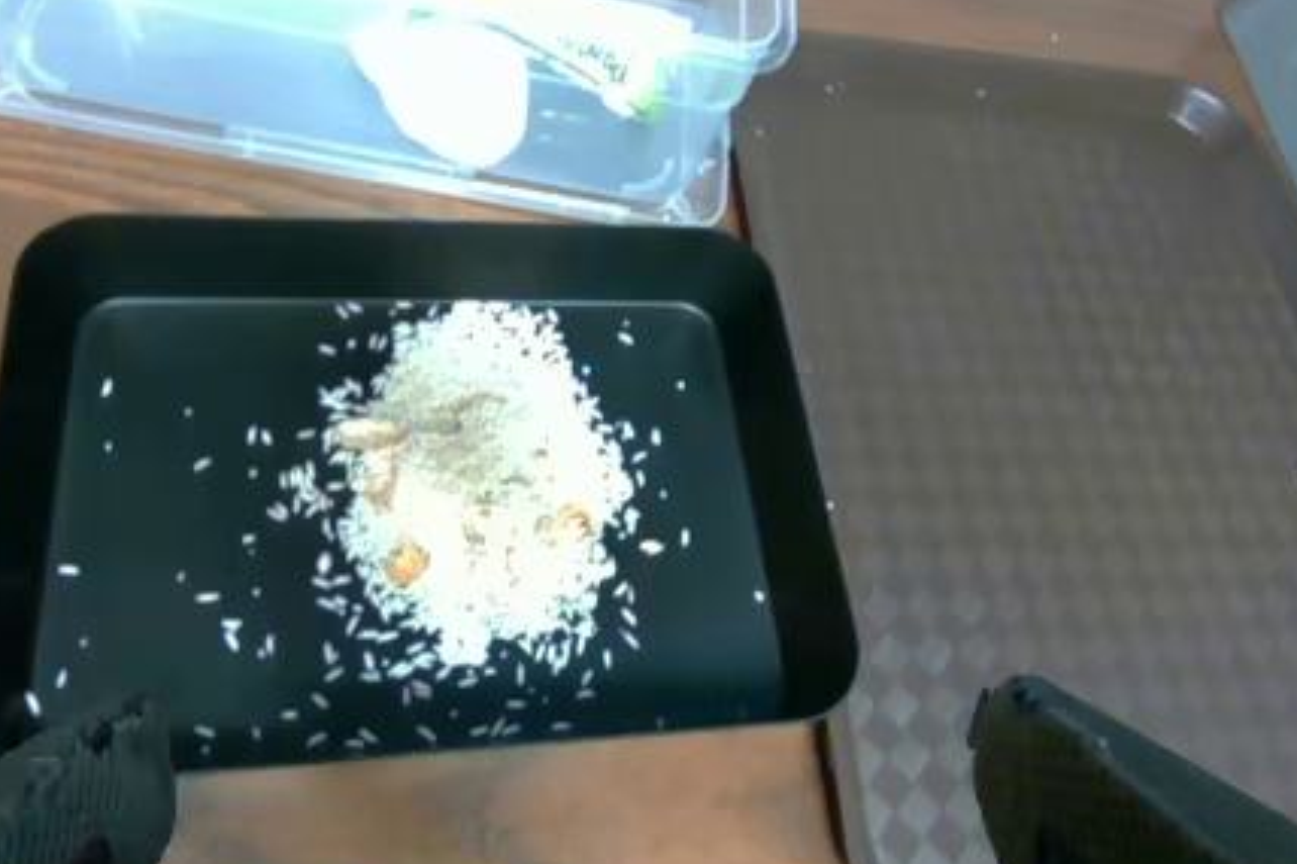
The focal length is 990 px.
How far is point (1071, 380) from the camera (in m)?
0.435
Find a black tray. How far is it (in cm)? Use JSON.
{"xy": [171, 319], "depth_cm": 36.9}
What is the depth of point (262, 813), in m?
0.302
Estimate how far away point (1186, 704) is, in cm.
37.2
